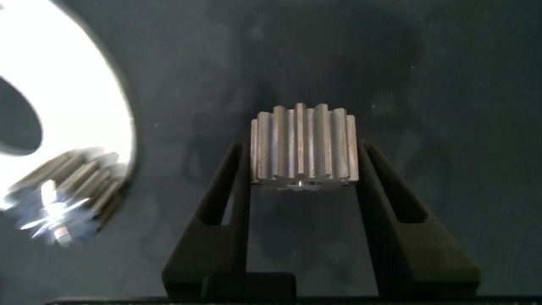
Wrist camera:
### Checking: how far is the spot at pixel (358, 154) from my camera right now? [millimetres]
The spot at pixel (358, 154) has a depth from the camera of 105 millimetres.

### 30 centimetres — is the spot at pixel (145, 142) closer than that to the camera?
yes

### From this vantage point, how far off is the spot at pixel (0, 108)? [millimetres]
The spot at pixel (0, 108) lies at roughly 142 millimetres from the camera.

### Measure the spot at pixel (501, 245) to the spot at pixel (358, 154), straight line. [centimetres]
Measured in 3D, the distance from the spot at pixel (501, 245) to the spot at pixel (358, 154) is 15.3 centimetres.

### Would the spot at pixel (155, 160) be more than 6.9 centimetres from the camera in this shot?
yes

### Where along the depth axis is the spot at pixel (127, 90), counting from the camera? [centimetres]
From the viewpoint of this photo, the spot at pixel (127, 90) is 13.4 centimetres away.

